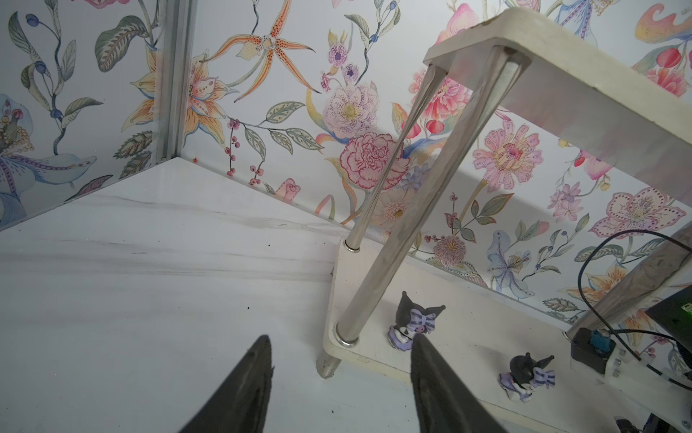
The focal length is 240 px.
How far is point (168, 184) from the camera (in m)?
0.447
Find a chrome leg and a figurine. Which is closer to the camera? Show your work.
Chrome leg: at (436, 74), depth ~ 28.4 cm
Figurine: at (416, 318), depth ~ 25.3 cm
Compare the depths: 25.3 < 28.4
Answer: figurine
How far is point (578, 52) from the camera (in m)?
0.136
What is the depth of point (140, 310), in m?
0.264
